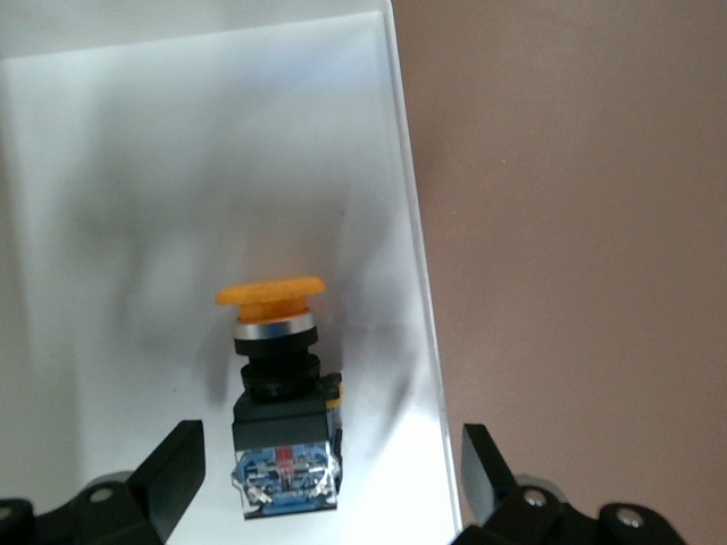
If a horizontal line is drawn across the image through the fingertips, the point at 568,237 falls above it.
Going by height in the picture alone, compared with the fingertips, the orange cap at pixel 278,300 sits higher.
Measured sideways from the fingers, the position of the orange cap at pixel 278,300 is 21 mm left.
